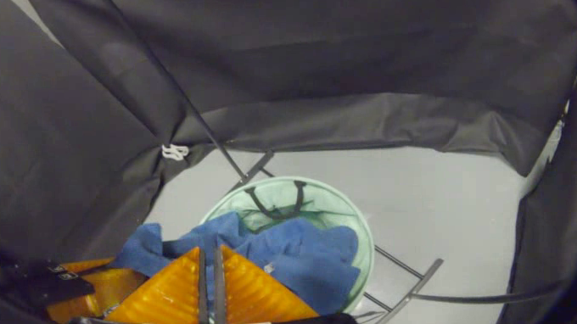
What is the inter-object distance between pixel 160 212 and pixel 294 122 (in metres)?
0.801

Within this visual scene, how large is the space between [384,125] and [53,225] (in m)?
1.386

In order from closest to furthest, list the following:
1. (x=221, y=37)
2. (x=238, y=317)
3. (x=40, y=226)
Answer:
1. (x=238, y=317)
2. (x=221, y=37)
3. (x=40, y=226)

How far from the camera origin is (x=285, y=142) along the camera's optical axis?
1.031m

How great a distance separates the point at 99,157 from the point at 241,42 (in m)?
0.870

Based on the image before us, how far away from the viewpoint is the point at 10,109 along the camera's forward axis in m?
0.595

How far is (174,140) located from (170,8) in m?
0.665

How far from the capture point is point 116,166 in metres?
1.083

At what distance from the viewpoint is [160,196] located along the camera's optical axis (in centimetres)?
123.9

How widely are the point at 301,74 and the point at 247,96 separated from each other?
211 millimetres

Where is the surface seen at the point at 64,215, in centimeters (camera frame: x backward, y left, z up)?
(-85.4, 92.3, -29.2)

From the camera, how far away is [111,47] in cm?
59.9

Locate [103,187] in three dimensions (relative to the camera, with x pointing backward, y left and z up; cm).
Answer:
(-102.6, 82.8, -14.7)

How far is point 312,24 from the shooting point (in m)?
0.606

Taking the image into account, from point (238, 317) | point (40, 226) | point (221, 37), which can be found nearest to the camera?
point (238, 317)

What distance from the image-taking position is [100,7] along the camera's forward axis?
469mm

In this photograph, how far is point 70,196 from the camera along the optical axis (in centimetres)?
87.3

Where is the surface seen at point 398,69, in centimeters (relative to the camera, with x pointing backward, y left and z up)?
(-75.3, -35.8, 30.1)

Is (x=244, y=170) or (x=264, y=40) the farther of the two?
(x=244, y=170)

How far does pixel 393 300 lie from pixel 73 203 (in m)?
1.268

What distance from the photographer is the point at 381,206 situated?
83.3 cm

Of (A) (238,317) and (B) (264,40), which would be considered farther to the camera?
(B) (264,40)

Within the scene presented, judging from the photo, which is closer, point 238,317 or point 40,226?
point 238,317
